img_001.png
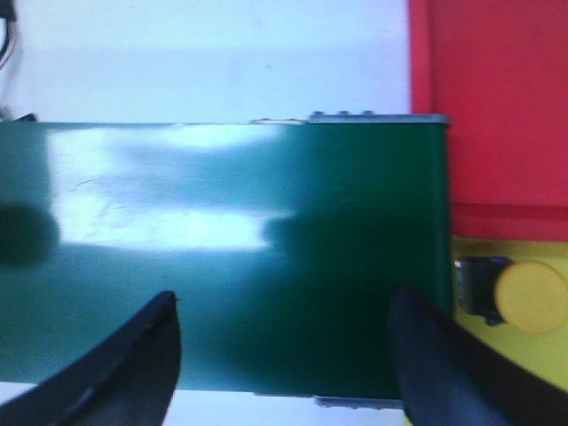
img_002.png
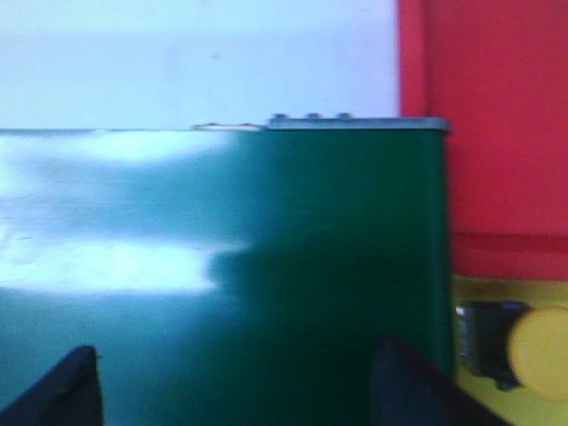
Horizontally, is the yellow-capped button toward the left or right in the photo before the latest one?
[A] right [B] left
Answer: A
